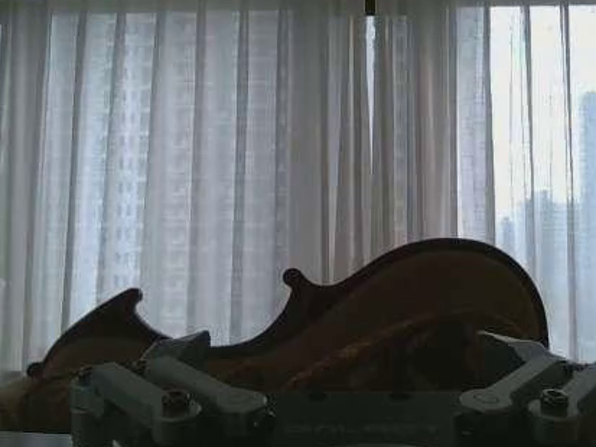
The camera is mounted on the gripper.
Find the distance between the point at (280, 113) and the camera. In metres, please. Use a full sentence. In camera coordinates, the point at (280, 113) has a depth of 2.509 metres.
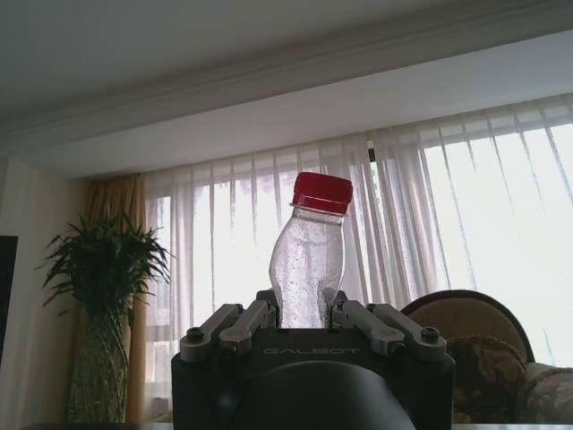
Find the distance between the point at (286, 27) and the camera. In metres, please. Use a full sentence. In camera coordinates, the point at (286, 27) has a depth of 1.855 metres.
